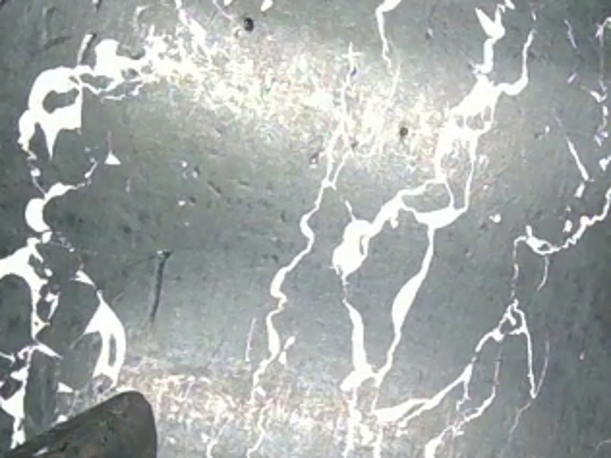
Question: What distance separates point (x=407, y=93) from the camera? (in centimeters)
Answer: 30.0 cm.

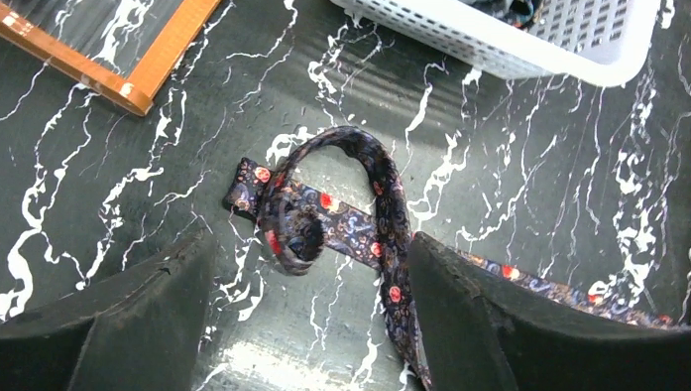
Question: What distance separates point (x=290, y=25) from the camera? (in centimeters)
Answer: 35.3 cm.

